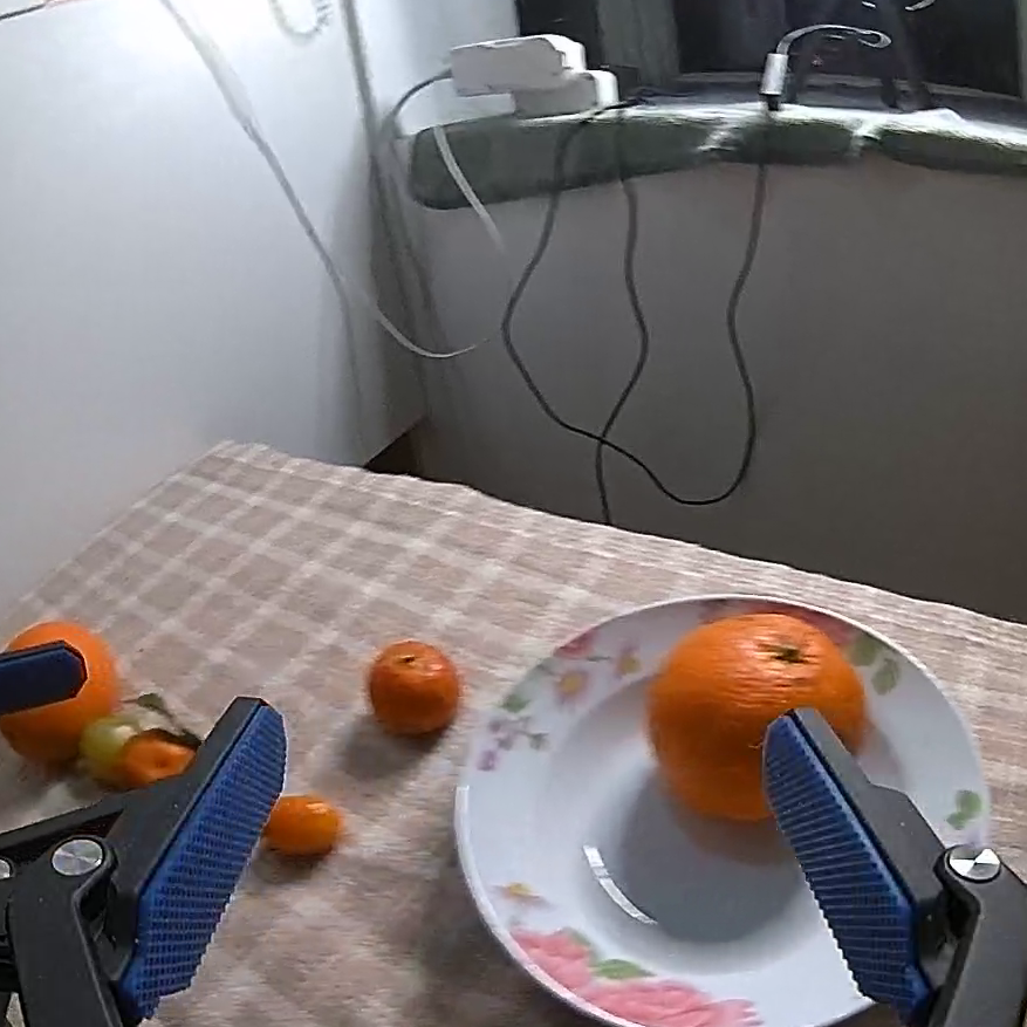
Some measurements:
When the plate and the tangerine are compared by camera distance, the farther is the tangerine.
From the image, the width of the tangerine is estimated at 4 centimetres.
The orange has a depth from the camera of 21 centimetres.
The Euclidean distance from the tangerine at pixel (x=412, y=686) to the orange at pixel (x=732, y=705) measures 13 centimetres.
